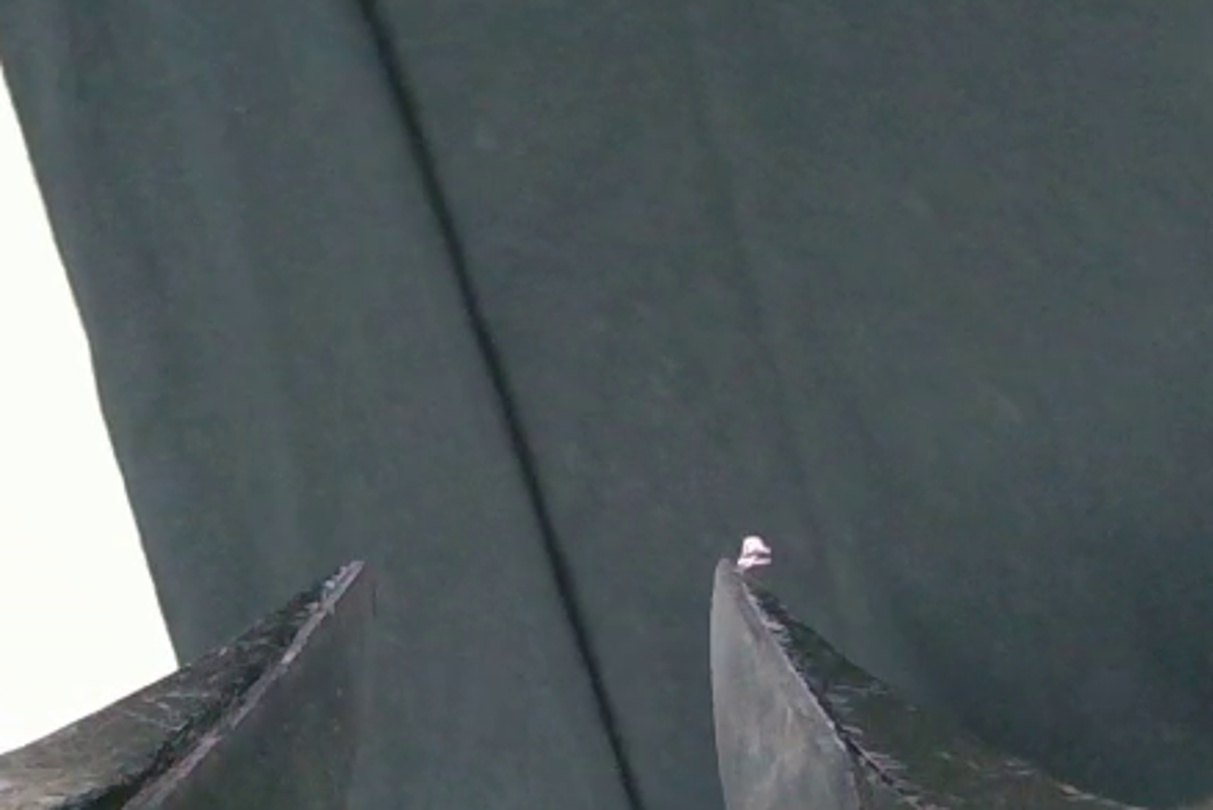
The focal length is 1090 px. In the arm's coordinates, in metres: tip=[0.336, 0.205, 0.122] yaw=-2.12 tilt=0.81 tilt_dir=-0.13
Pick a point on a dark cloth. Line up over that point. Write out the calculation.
Dark cloth: pixel (576, 194)
Going straight down, the gripper lands at: (742, 474)
Gap right in the image ≈ -0.041 m
Gap up in the image ≈ 0.063 m
Image right, in the arm's axes = (cos(yaw), sin(yaw)) = (cos(-2.12), sin(-2.12)) = (-0.522, -0.853)
Image up, in the arm's axes = (-sin(yaw), cos(yaw)) = (0.853, -0.522)
Move = gap right × image right + gap up × image up = -0.041 × (-0.522, -0.853) + 0.063 × (0.853, -0.522) = (0.075, 0.002) m
New position = tip + move = (0.336, 0.205) + (0.075, 0.002) = (0.411, 0.207) m
Length of the move = √(0.075² + 0.002²) = 0.075 m
Already lined up (within 0.02 m)? 0.075 ≥ 0.02, so no
